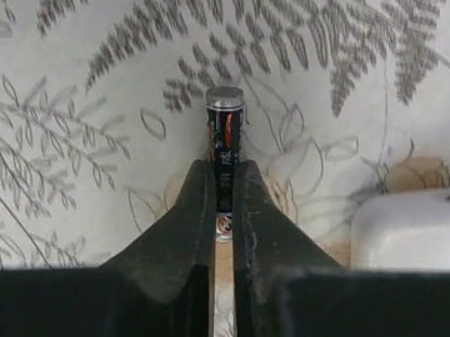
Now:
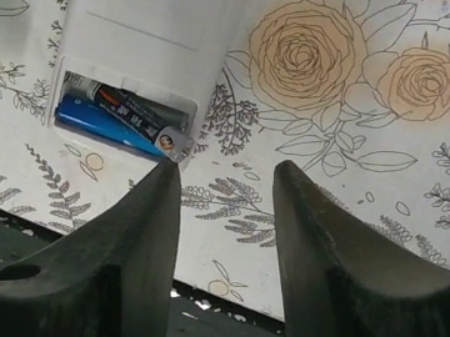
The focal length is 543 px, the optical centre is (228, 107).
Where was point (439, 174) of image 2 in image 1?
out of view
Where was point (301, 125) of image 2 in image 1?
out of view
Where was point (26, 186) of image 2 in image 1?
out of view
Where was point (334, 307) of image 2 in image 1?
on the gripper
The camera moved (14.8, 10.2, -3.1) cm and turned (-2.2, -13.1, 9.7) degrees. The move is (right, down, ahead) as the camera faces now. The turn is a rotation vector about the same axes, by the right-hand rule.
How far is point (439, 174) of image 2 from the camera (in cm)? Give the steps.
In image 1: out of view, so can't triangulate
Estimated depth ≈ 19.6 cm
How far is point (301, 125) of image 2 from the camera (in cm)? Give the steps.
In image 1: out of view, so can't triangulate
Estimated depth ≈ 19.6 cm
